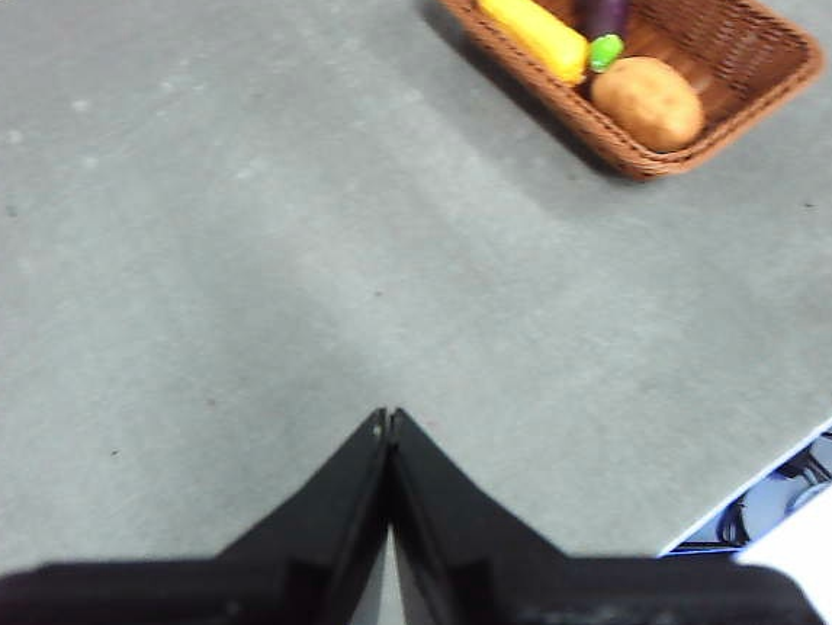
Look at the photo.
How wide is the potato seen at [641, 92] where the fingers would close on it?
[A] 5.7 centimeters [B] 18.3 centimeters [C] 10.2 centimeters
A

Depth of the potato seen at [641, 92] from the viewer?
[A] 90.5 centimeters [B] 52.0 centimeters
B

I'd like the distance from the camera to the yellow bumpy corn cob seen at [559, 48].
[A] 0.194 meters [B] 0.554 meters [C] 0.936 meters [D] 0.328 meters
B

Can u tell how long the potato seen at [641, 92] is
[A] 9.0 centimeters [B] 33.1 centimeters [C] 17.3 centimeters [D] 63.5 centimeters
A

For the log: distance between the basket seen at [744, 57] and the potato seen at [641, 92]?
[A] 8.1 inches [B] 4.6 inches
B

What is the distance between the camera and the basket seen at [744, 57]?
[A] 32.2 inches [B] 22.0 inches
B

